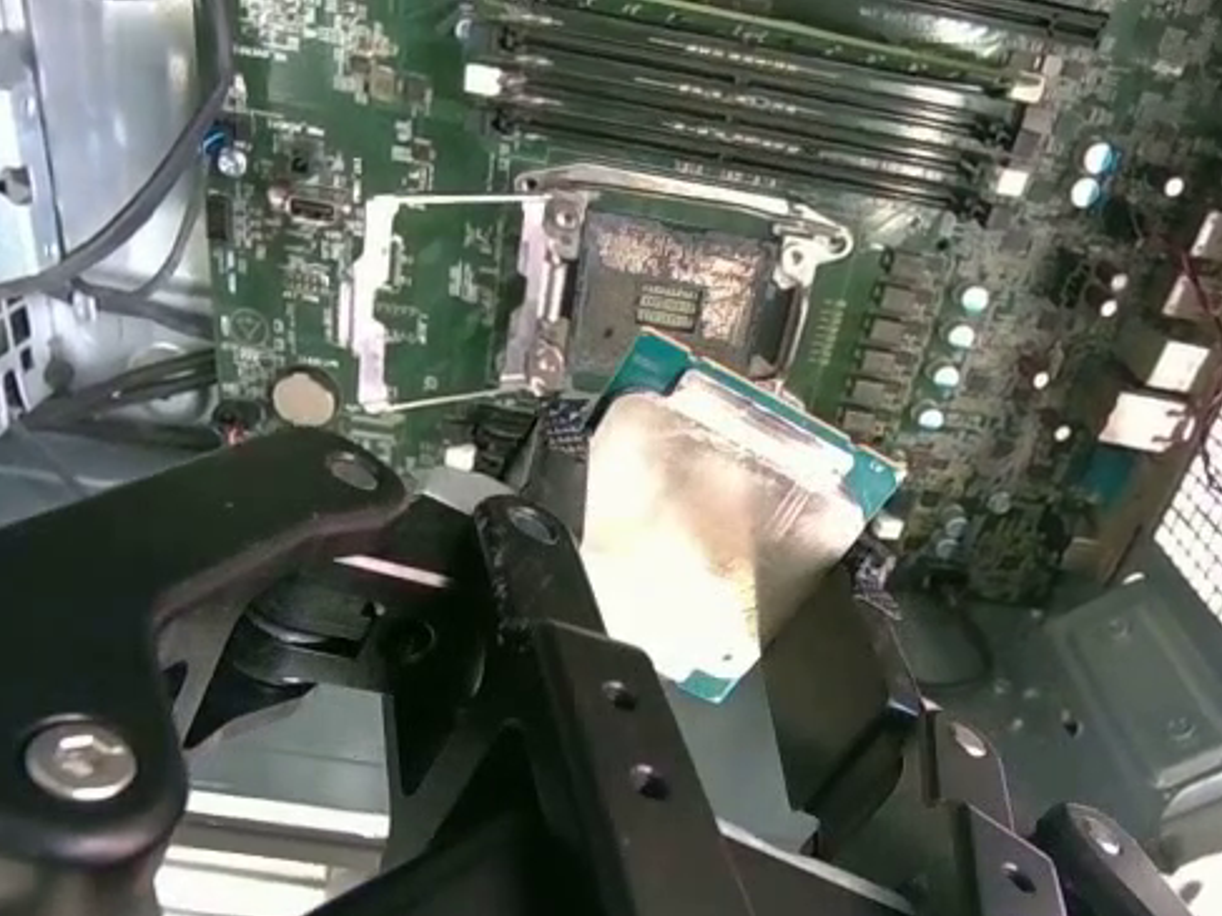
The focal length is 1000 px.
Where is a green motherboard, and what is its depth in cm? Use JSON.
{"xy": [889, 202], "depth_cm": 29.4}
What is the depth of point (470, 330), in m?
0.318
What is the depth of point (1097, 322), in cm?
31.3
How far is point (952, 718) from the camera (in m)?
0.122
